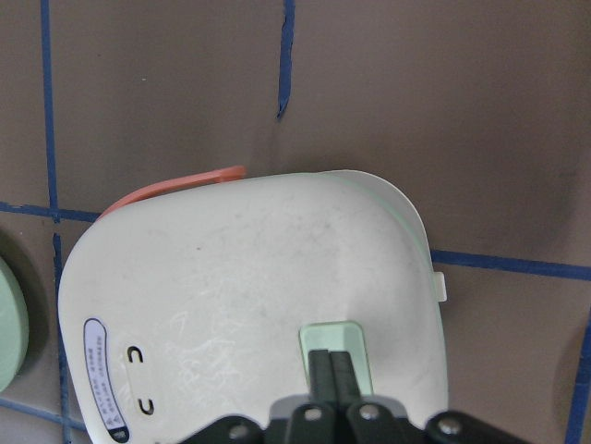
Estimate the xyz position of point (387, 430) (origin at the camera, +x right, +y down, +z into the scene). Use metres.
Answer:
(0.022, 0.053, 0.107)

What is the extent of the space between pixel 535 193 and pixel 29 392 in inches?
22.08

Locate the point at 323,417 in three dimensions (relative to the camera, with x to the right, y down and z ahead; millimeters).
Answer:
(6, 52, 112)

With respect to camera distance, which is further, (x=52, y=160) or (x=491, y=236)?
(x=52, y=160)

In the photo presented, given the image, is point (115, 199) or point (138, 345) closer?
point (138, 345)

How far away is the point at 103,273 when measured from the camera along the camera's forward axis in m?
0.195

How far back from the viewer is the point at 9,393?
19.71 inches

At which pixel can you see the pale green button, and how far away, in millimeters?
(330, 335), 168 millimeters

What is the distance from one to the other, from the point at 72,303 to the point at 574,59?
339 mm

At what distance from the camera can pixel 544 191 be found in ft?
0.995

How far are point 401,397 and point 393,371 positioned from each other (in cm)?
1.1

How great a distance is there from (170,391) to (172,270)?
57 millimetres

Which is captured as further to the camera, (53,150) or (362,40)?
(53,150)

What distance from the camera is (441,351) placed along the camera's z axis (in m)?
0.175

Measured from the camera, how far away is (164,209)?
19.1 cm

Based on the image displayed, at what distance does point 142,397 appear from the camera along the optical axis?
19.9 cm

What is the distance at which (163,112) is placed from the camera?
1.254 feet

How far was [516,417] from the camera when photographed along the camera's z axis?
334 millimetres
